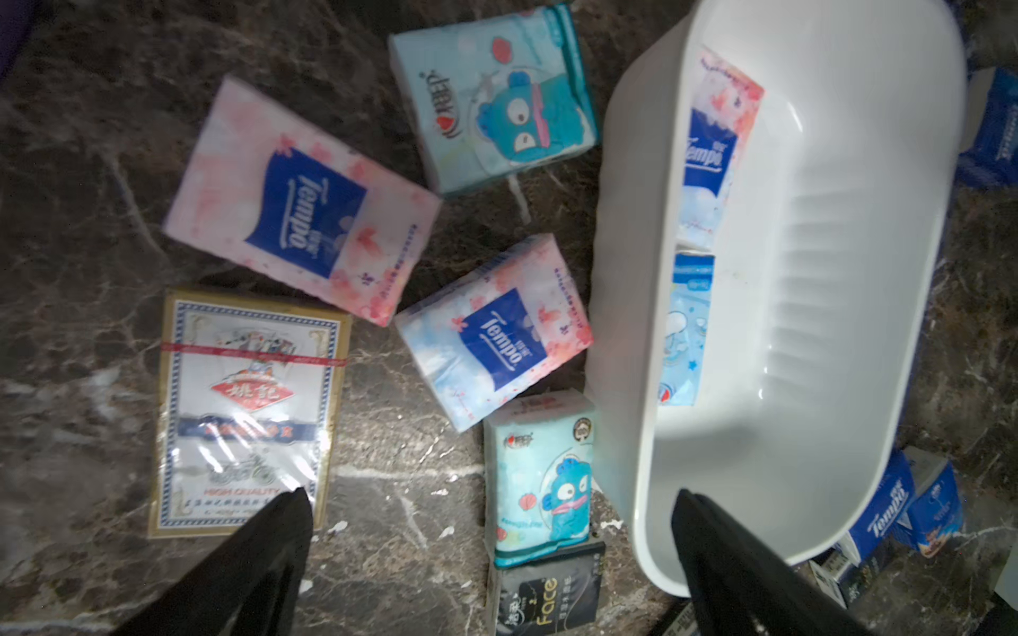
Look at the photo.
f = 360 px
required jaw opening for the pale pink pack near [288, 204]: 5 centimeters.
the pale pink pack near [288, 204] observed depth: 12 centimeters.
camera range to the teal cartoon pack near [493, 85]: 13 centimeters.
